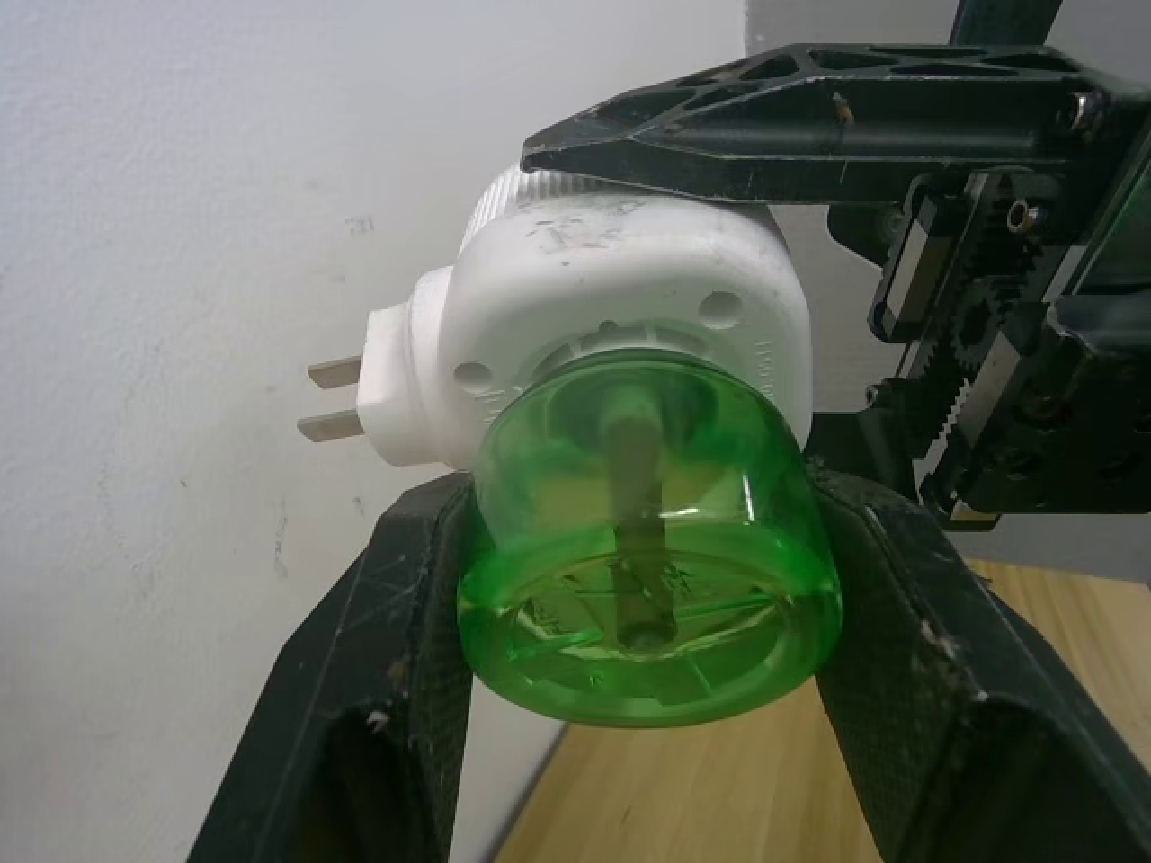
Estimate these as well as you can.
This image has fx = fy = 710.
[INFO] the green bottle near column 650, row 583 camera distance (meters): 0.07
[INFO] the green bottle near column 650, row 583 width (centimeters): 4
